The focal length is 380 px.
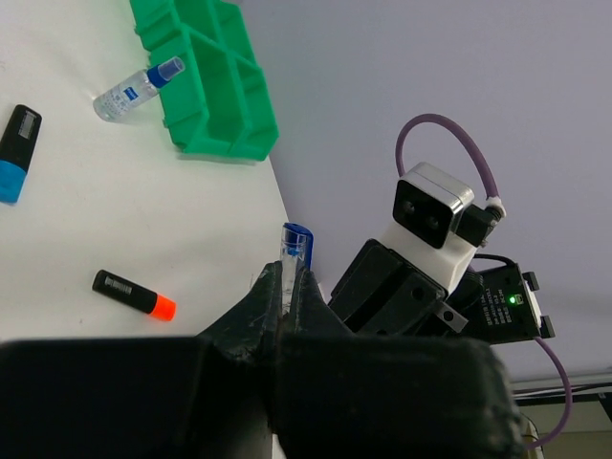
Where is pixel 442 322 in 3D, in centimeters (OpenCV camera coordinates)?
(8.2, 5.4, 22.5)

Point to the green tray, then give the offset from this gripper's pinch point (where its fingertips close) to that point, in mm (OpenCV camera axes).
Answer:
(230, 143), offset (-123, -170, 496)

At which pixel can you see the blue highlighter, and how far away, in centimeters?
[17, 153], 34.7 centimeters

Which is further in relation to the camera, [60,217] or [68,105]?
[68,105]

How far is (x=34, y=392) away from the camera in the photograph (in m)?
0.031

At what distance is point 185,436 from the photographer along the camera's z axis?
0.120 ft

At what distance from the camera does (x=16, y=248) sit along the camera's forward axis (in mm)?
338

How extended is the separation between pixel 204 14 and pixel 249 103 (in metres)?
0.177

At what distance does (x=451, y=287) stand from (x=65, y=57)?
0.494m

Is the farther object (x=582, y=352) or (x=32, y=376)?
(x=582, y=352)

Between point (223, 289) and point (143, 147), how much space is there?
238 mm

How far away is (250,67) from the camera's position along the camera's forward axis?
719 millimetres

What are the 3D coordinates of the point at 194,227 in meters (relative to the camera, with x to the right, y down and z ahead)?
(-0.169, -0.009, 0.568)

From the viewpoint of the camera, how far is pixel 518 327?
262 mm

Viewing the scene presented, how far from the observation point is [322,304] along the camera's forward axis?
101 mm

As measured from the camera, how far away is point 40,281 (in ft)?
1.142

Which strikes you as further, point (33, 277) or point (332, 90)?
point (332, 90)

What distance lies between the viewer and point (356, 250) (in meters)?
0.859

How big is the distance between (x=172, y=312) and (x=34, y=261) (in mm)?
160

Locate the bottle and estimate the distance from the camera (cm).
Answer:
[138, 85], 43.1 cm
